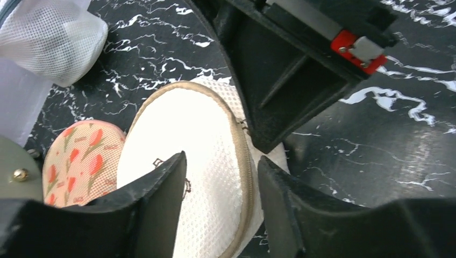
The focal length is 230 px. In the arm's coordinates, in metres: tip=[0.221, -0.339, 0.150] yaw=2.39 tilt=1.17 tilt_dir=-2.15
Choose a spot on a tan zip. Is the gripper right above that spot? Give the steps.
Tan zip: at (242, 153)
Where the gripper would land: (221, 160)
Offset right in the image ≈ 0.014 m
Offset up in the image ≈ 0.004 m
Image right, in the arm's axes = (cos(yaw), sin(yaw)) = (cos(2.39), sin(2.39)) = (-0.731, 0.683)
Image up, in the arm's axes = (-sin(yaw), cos(yaw)) = (-0.683, -0.731)
Move = offset right * image right + offset up * image up = 0.014 * (-0.731, 0.683) + 0.004 * (-0.683, -0.731) = (-0.013, 0.007) m
Goal = tip + move = (0.221, -0.339) + (-0.013, 0.007) = (0.208, -0.332) m
Distance to move = sqrt((-0.013)^2 + 0.007^2) = 0.015 m
Lined up (within 0.02 m)? 0.015 < 0.02, so yes
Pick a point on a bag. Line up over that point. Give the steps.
Bag: at (52, 34)
Where the gripper would land: (221, 160)
Offset right in the image ≈ -0.316 m
Offset up in the image ≈ 0.224 m
Image right, in the arm's axes = (cos(yaw), sin(yaw)) = (cos(2.39), sin(2.39)) = (-0.731, 0.683)
Image up, in the arm's axes = (-sin(yaw), cos(yaw)) = (-0.683, -0.731)
Move = offset right * image right + offset up * image up = -0.316 * (-0.731, 0.683) + 0.224 * (-0.683, -0.731) = (0.078, -0.380) m
Goal = tip + move = (0.221, -0.339) + (0.078, -0.380) = (0.299, -0.719) m
Distance to move = sqrt(0.078^2 + (-0.380)^2) = 0.388 m
Lined up before the move (within 0.02 m)? 0.388 >= 0.02, so no
